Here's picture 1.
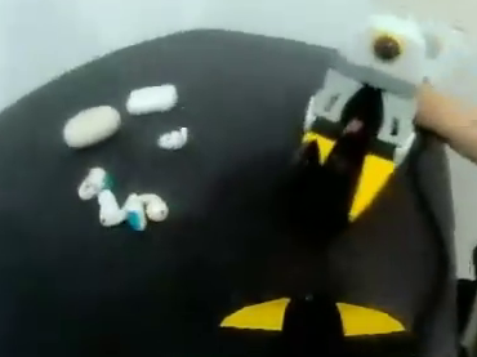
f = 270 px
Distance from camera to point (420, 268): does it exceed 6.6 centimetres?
Yes.
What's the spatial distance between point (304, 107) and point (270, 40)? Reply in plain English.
The 3D distance between point (304, 107) and point (270, 40) comes to 41.9 centimetres.
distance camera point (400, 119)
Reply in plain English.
Point (400, 119) lies at roughly 19.0 centimetres from the camera.
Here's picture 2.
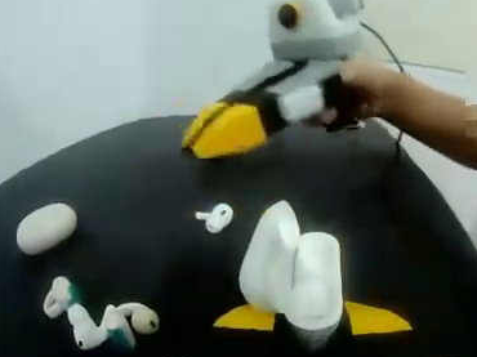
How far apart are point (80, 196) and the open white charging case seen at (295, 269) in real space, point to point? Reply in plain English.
Taking depth into account, point (80, 196) and the open white charging case seen at (295, 269) are 28.4 centimetres apart.
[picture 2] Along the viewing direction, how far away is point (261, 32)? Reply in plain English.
In camera coordinates, point (261, 32) has a depth of 67.2 centimetres.
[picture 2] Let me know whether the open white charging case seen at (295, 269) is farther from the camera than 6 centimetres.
Yes.
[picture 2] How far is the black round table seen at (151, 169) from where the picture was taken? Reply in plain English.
The scene depth at the black round table seen at (151, 169) is 34.9 centimetres.
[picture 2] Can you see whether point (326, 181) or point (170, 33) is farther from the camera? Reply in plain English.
Given point (326, 181) and point (170, 33), the farther one from the lens is point (170, 33).
